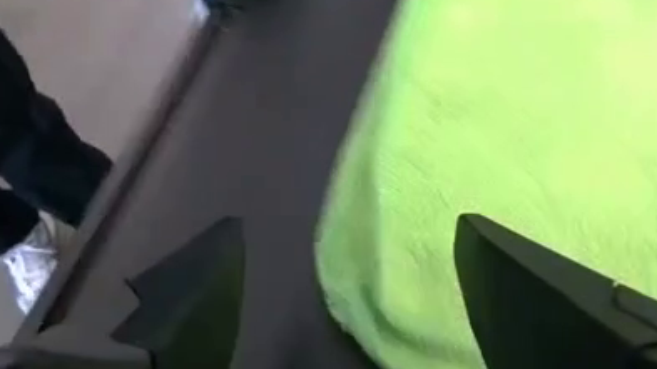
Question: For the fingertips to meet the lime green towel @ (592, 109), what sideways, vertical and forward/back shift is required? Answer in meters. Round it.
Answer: right 0.08, up 0.01 and forward 0.06

